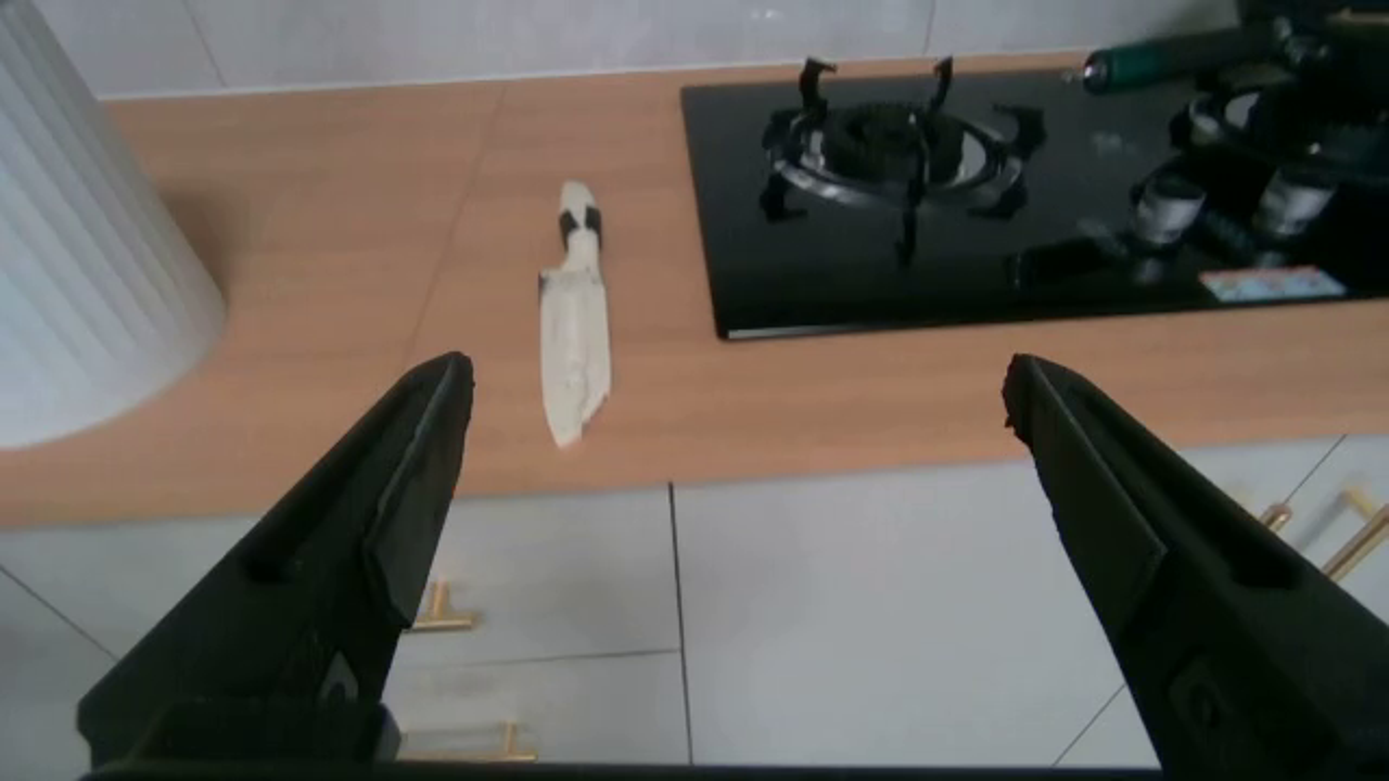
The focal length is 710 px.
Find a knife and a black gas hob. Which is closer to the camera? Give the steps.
Knife: pixel (576, 359), depth ≈ 37.8 cm
Black gas hob: pixel (923, 202), depth ≈ 48.7 cm
Depths: 37.8 < 48.7
Closer: knife
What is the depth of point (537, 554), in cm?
45.7
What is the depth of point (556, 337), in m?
0.391
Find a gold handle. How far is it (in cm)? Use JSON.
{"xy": [441, 617], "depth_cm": 51.2}
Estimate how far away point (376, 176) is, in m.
0.551
